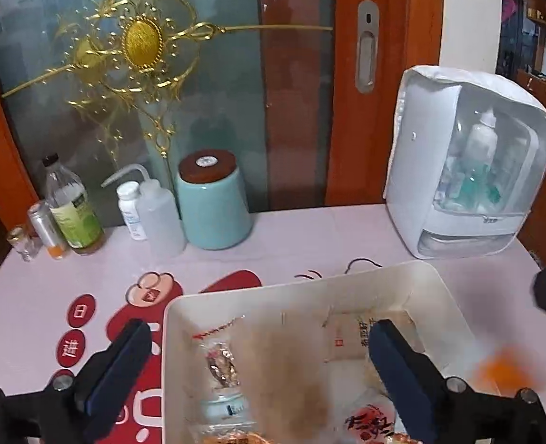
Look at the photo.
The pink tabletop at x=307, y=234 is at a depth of 49.7 cm.
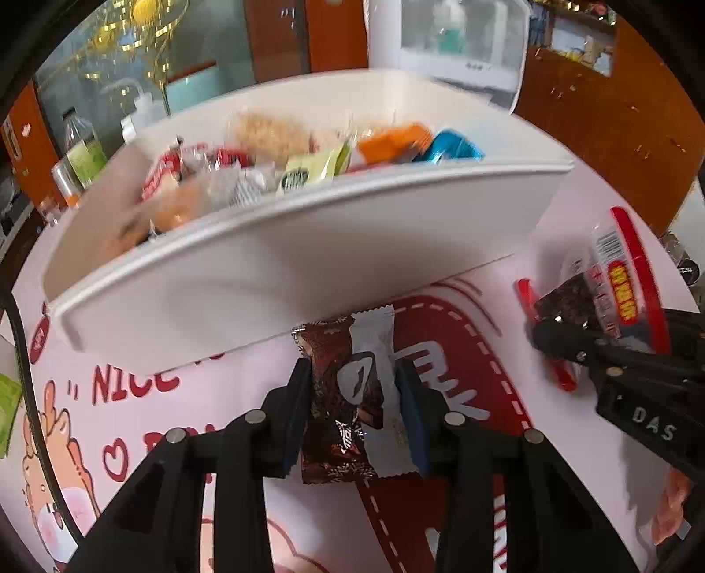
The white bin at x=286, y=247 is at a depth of 9.1 cm.
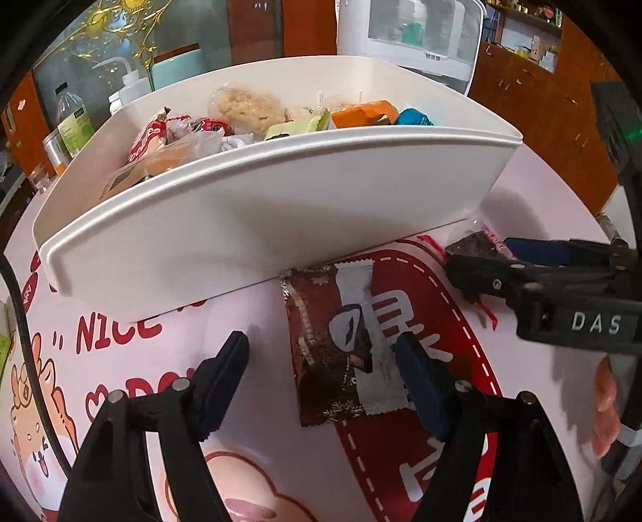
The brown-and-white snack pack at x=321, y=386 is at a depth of 10.4 cm.
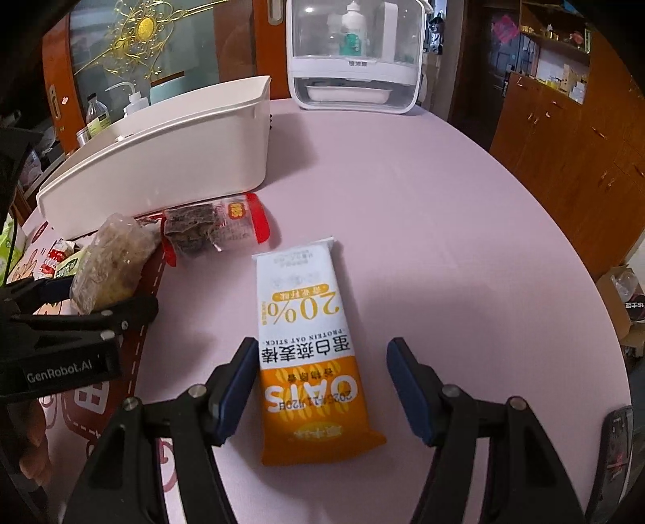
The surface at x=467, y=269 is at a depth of 15.9 cm.
